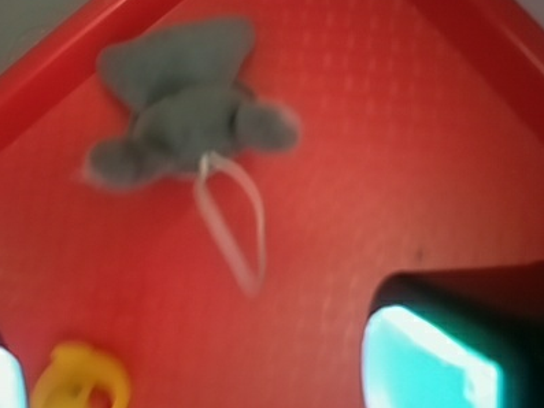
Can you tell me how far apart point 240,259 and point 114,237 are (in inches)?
1.84

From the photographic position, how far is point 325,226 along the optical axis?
16.4 cm

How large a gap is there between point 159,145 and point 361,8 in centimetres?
9.6

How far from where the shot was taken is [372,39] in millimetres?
169

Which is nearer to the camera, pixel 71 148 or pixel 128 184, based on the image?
pixel 128 184

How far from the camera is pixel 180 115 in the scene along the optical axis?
0.13 m

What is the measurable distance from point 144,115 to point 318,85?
0.07m

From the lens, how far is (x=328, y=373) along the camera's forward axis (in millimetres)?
162

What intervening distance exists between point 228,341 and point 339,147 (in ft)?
0.26

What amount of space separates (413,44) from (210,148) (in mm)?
90

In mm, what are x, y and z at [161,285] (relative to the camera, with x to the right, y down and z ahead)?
(-39, 30, 161)

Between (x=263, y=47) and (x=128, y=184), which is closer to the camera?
(x=128, y=184)

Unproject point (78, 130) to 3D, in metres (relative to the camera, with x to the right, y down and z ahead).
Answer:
(-0.073, -0.027, 0.162)

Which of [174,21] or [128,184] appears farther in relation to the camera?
[174,21]

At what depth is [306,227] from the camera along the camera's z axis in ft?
0.54

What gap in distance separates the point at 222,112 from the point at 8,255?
0.329 feet

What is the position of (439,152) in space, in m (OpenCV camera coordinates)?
(0.059, -0.018, 0.167)

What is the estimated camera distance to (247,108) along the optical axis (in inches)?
4.93

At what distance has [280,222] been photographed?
0.537ft

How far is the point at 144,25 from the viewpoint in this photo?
16.7cm

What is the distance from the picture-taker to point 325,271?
0.537ft
